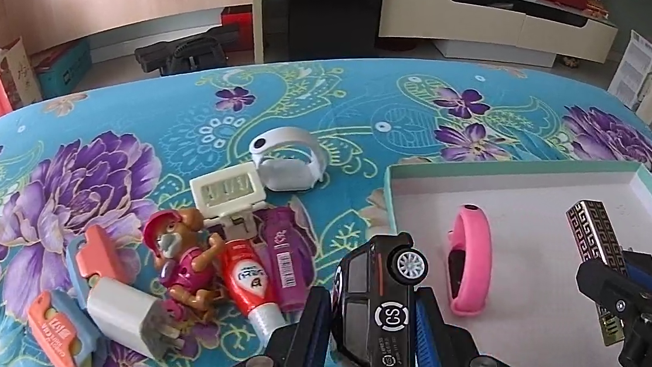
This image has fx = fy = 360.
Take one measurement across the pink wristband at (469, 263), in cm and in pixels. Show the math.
True size ≈ 6.7 cm
Opposite edges: (469, 204), (469, 315)
Size in the image = 315 − 204 = 111 px
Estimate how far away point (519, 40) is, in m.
1.394
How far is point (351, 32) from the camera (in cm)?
121.4
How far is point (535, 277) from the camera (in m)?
0.239
